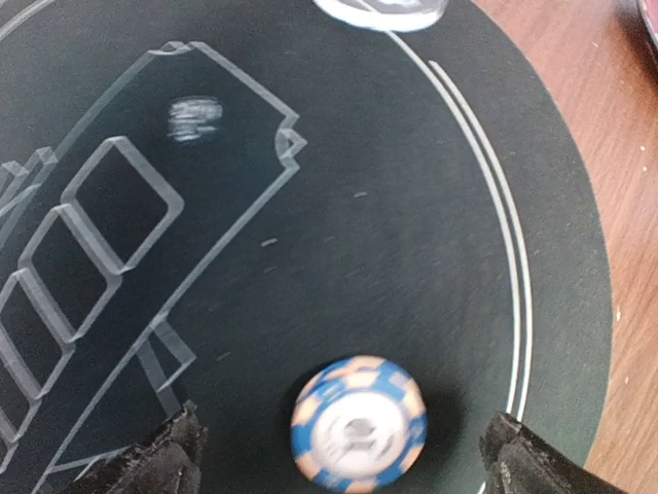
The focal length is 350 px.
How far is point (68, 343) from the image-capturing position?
10.3cm

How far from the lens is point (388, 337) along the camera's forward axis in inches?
4.25

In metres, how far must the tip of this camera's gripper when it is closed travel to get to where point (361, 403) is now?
0.012

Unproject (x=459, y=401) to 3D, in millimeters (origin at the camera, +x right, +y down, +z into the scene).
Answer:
(41, 49, 107)

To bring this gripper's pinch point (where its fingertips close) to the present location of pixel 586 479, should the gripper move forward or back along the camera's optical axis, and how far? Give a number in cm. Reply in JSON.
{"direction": "back", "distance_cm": 4.3}

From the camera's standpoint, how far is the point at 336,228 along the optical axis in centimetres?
11.1

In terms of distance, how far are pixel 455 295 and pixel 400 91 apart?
76 millimetres

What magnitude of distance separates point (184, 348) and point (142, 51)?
0.124 meters

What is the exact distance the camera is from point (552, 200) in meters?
0.115

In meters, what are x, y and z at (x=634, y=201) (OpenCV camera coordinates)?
(0.140, -0.026, 0.120)

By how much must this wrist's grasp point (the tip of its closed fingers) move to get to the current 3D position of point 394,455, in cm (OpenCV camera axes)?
(1.6, 0.8, 0.1)

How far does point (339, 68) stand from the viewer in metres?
0.117

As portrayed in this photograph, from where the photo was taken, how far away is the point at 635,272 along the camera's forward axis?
11.7cm

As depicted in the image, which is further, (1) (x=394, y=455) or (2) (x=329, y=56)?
(2) (x=329, y=56)

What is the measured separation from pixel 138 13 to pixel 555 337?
229 millimetres

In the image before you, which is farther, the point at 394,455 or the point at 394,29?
the point at 394,29

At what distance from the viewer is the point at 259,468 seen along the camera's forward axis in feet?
0.334

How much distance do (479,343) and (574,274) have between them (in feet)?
0.161

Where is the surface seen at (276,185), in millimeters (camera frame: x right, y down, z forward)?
(-20, -24, 111)

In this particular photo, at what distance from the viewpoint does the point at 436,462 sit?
0.342 feet

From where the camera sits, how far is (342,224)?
4.37 inches

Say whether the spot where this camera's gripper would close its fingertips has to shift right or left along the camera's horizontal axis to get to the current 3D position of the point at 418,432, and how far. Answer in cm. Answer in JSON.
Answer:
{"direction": "right", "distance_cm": 2.4}

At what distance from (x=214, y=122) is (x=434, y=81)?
0.084m

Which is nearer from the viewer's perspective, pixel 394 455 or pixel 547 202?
pixel 394 455

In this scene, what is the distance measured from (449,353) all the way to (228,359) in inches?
2.86
